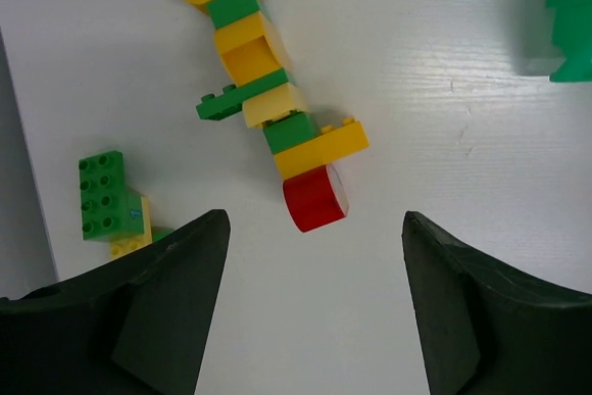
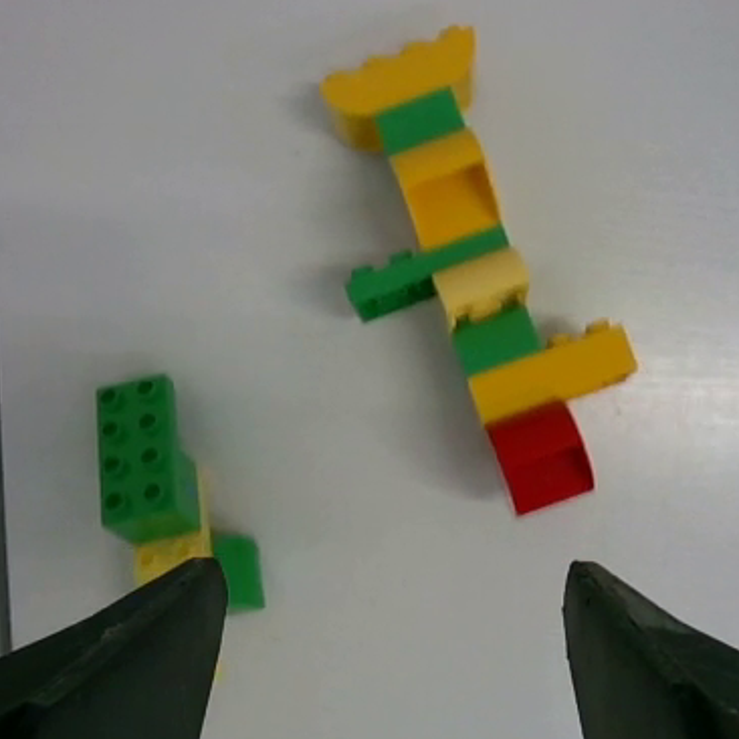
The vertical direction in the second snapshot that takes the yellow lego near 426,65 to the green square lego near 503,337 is down.
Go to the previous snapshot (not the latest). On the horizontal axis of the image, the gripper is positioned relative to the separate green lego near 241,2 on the right.
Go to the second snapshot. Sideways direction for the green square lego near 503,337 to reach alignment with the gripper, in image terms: left.
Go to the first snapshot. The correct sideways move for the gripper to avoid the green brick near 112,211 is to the right.
